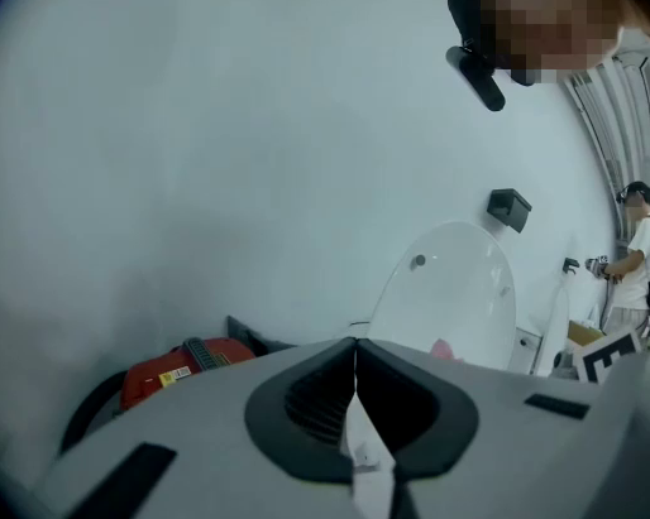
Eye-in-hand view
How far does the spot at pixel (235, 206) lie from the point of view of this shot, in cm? About 50.5 centimeters
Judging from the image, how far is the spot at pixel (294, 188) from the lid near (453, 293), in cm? About 45.7 centimeters
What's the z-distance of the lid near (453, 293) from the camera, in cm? About 26.0 centimeters
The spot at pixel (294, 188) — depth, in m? About 0.508 meters
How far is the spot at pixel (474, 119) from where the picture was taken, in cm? About 48.2 centimeters
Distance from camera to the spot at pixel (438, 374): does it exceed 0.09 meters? No
